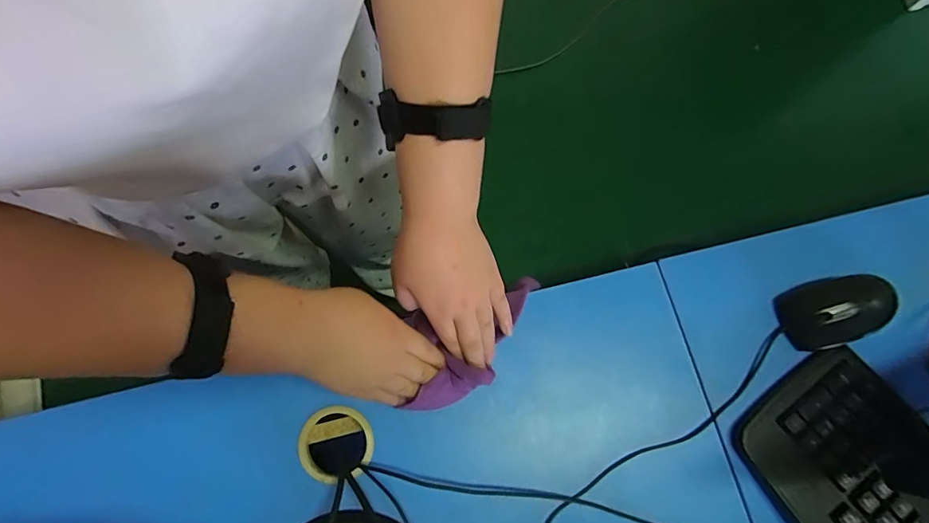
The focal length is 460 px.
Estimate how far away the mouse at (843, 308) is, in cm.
44.8
